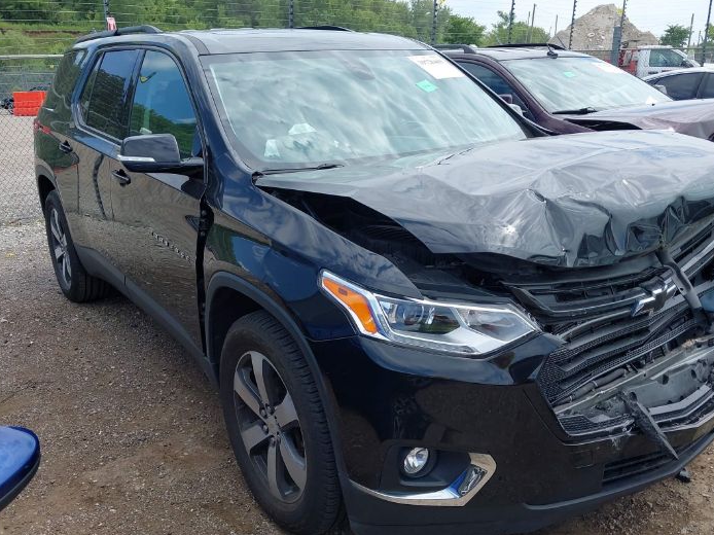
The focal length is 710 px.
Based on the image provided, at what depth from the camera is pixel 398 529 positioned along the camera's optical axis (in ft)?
7.37

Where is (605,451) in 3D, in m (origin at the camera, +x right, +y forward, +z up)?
(0.77, 2.20, -0.57)

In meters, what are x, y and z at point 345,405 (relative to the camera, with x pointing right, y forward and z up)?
(-0.04, 2.21, -0.43)

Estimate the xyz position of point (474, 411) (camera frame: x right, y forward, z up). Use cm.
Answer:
(35, 208, -42)

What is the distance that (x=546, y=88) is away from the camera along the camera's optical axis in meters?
6.58

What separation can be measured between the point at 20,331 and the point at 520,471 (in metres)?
3.86

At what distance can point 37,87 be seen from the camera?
18213 millimetres

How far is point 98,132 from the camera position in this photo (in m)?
4.19

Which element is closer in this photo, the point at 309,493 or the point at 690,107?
the point at 309,493

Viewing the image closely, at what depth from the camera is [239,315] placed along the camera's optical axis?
289 cm

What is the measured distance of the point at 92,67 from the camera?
177 inches

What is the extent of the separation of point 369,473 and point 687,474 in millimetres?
1625

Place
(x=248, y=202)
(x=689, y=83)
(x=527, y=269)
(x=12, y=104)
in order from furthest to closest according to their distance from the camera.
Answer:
(x=12, y=104) > (x=689, y=83) > (x=248, y=202) > (x=527, y=269)

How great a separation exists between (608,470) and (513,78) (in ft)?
16.0

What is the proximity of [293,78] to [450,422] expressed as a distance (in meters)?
1.93

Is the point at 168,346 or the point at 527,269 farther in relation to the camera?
the point at 168,346

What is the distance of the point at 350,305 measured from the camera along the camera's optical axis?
2.19 metres

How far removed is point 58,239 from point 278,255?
11.3 ft

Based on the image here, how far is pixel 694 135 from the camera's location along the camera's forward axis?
201 inches

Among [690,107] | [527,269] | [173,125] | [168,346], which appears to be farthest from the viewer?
[690,107]

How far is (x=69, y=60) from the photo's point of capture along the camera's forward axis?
502cm

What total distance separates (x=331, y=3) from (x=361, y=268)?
587 inches

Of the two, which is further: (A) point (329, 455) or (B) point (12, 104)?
(B) point (12, 104)
